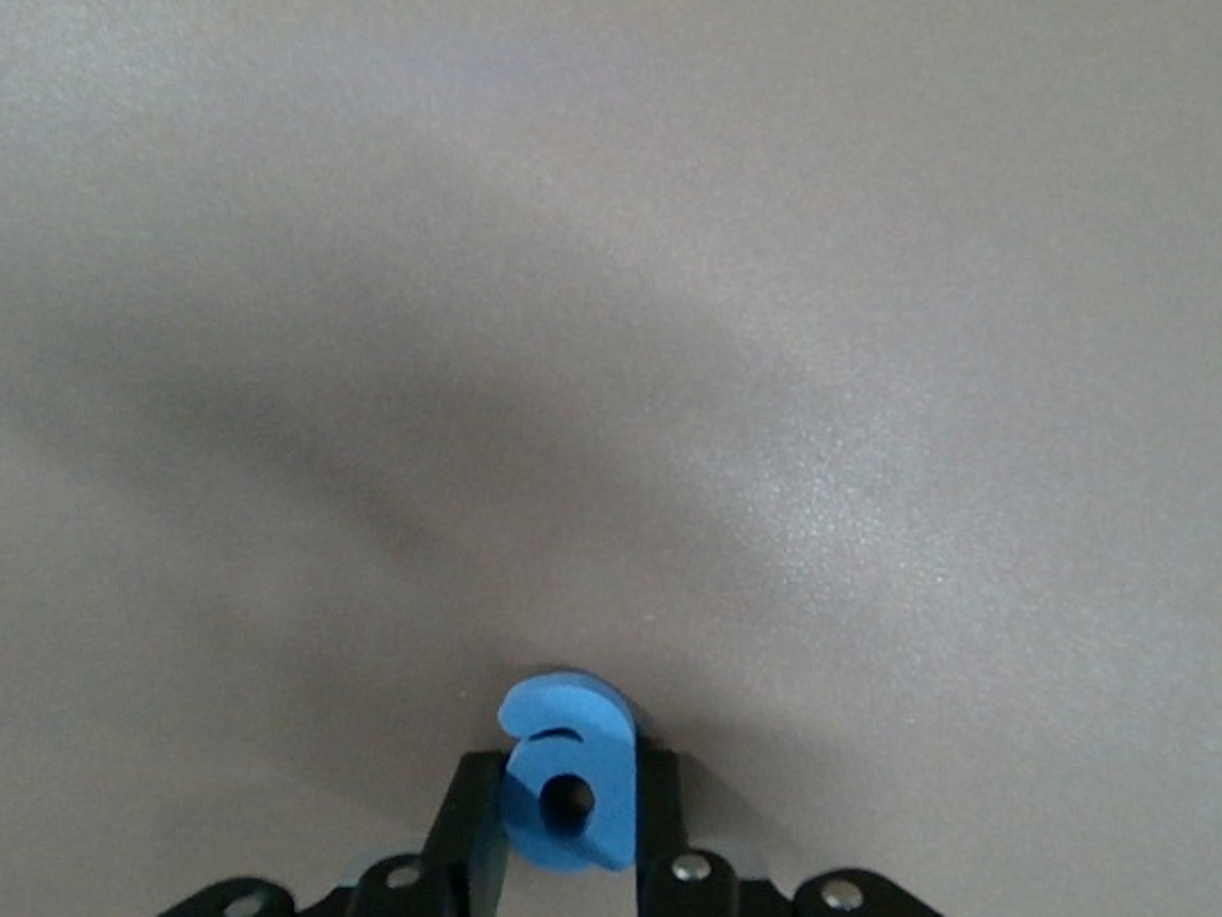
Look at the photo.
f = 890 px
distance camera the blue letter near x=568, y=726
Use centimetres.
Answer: Around 14.8 cm
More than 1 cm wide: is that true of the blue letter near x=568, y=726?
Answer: Yes
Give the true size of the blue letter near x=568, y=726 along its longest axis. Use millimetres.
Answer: Around 34 mm
